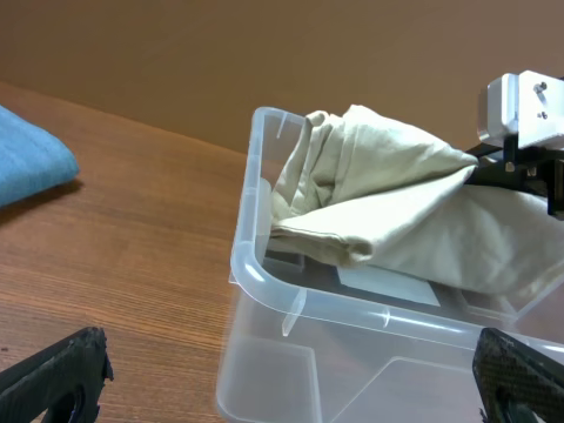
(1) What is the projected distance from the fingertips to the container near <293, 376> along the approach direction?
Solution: 80 millimetres.
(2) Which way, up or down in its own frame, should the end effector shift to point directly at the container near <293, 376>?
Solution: Down.
